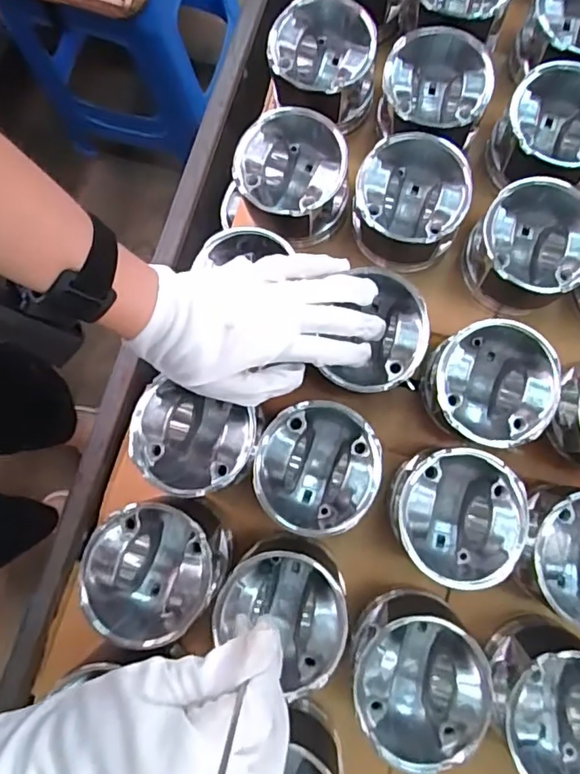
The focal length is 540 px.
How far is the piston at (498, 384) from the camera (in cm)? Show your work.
Edges: (420, 383), (561, 383)
Real span ≈ 11.4 cm
Apparent span = 561 - 420 = 141 px
Depth = focal length * real span / apparent span = 540 * 11.4 / 141 = 43.7 cm
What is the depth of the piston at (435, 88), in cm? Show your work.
Edges: (460, 29), (460, 150)
Real span ≈ 10.8 cm
Apparent span = 150 - 29 = 121 px
Depth = focal length * real span / apparent span = 540 * 10.8 / 121 = 48.2 cm
